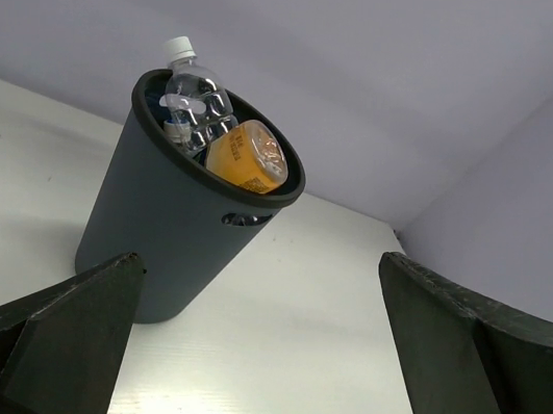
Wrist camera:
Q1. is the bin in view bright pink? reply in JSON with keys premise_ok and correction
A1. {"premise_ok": false, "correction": "the bin is dark grey"}

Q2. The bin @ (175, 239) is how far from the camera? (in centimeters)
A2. Around 36.7 centimeters

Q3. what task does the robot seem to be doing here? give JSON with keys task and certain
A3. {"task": "probably putting rubbish in the bin or taking it out", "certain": false}

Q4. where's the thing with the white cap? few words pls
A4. in the dark grey bin

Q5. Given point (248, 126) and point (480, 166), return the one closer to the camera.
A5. Point (248, 126)

